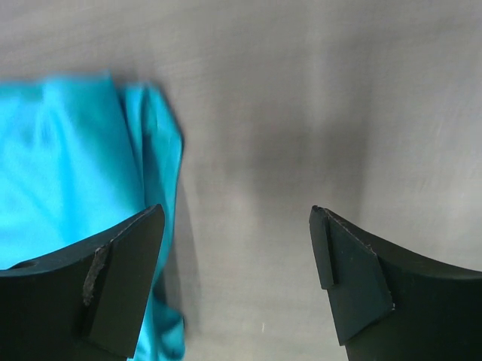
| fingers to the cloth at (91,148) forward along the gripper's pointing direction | 3.4 centimeters. |
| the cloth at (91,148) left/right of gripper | Left. |
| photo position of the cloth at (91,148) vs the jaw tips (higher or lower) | Higher. |
